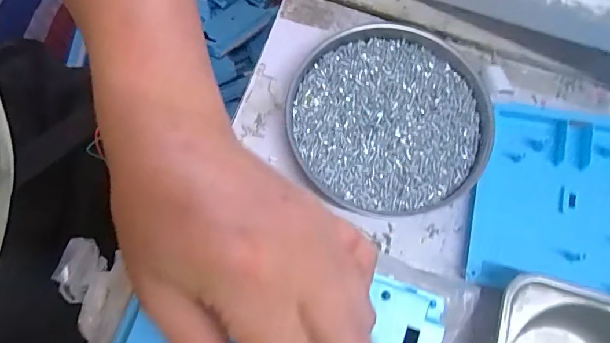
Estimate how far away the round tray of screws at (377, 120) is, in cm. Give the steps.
Endpoints: (286, 124), (495, 124)
Real size ≈ 14.5 cm
Size in pixels = 495 − 286 = 209 px
Focal length ≈ 440 px
Distance = focal length × real size / size in pixels = 440 × 14.5 / 209 = 30.5 cm
